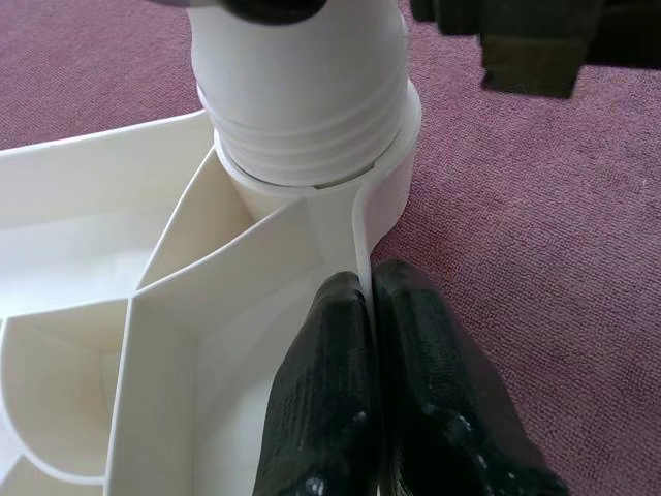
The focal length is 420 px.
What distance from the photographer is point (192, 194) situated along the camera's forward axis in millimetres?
132

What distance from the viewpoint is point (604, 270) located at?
12.9cm

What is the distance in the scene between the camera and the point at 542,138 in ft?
0.516

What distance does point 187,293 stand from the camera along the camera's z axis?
0.418 ft

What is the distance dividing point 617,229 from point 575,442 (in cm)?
6.9

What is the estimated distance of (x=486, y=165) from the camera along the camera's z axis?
0.508 ft

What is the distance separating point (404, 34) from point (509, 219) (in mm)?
76

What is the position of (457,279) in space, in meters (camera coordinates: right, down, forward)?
(0.040, 0.010, 0.135)

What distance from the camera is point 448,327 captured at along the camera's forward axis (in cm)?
6.8

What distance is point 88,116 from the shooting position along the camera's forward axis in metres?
0.211

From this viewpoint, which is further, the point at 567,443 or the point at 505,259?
the point at 505,259

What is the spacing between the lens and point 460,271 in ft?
0.446

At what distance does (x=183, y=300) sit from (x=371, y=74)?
0.280 ft

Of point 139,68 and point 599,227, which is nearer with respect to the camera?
point 599,227

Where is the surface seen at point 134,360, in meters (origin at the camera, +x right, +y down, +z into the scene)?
(-0.055, 0.031, 0.116)

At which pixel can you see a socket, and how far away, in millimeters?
[387, 172], 113 millimeters

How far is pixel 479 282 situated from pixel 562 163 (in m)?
0.058

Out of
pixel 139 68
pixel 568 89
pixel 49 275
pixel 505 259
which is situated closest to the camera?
pixel 568 89
